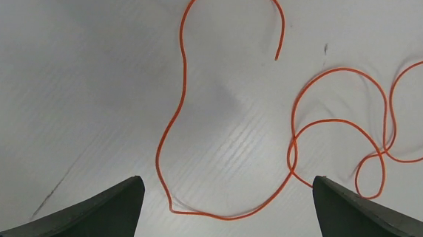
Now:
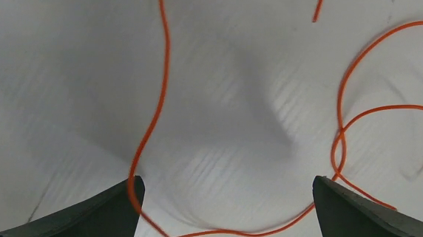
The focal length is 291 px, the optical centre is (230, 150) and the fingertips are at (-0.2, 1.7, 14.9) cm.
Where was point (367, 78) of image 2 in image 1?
[311, 102]
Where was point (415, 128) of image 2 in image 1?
[345, 141]
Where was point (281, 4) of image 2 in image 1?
[255, 47]
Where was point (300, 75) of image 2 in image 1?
[266, 96]
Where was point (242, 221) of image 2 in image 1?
[220, 207]
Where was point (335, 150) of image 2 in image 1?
[290, 153]
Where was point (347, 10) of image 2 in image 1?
[297, 55]
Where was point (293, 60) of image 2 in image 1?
[262, 85]
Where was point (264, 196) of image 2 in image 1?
[237, 186]
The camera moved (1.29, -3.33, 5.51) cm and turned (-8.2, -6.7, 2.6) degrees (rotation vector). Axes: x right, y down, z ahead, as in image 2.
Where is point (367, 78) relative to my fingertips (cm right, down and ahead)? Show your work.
Match in image 1: (311, 102)
Lens distortion: small
Without the rotation = (311, 102) rotated by (8.2, 6.7, -2.6) degrees = (349, 50)
Parallax in y = 50 − 78 = -28 px
Pixels from centre = 50 − 150 = -100 px
Depth = (focal length × move down − pixels from centre × move ahead) ÷ parallax = (291 × (-3.33) − (-100) × 5.51) ÷ (-28) = (-969.03 − (-551)) ÷ (-28) = -418.03 ÷ (-28) = 14.9 cm
Right of the camera = (x − centre x) × depth ÷ focal length = (367 − 230) × 14.9 ÷ 291 = 7.0 cm
Down from the camera = (y − centre y) × depth ÷ focal length = (78 − 150) × 14.9 ÷ 291 = -3.7 cm
Offset = (right, down, depth) − fingertips = (7.0, -3.7, 14.9) − (-0.2, 1.7, 14.9) = (7.2, -5.4, 0.0) cm
Is that point where the fingertips would close? no
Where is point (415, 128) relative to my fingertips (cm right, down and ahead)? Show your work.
Match in image 1: (345, 141)
Lens distortion: small
Without the rotation = (345, 141) rotated by (8.2, 6.7, -2.6) degrees = (387, 91)
Parallax in y = 91 − 128 = -37 px
Pixels from centre = 91 − 150 = -59 px
Depth = (focal length × move down − pixels from centre × move ahead) ÷ parallax = (291 × (-3.33) − (-59) × 5.51) ÷ (-37) = (-969.03 − (-325.09)) ÷ (-37) = -643.94 ÷ (-37) = 17.4 cm
Right of the camera = (x − centre x) × depth ÷ focal length = (415 − 230) × 17.4 ÷ 291 = 11.1 cm
Down from the camera = (y − centre y) × depth ÷ focal length = (128 − 150) × 17.4 ÷ 291 = -1.3 cm
Offset = (right, down, depth) − fingertips = (11.1, -1.3, 17.4) − (-0.2, 1.7, 14.9) = (11.3, -3.0, 2.5) cm
Is that point where the fingertips would close? no
